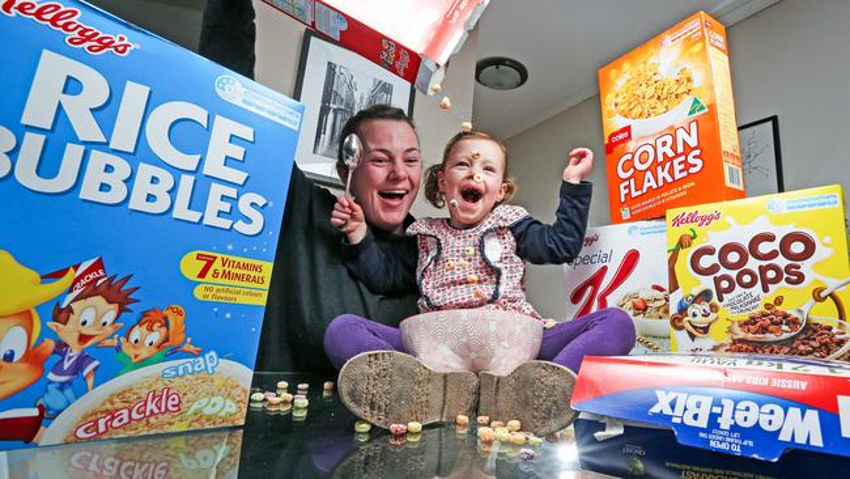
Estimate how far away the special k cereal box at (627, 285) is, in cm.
104.9
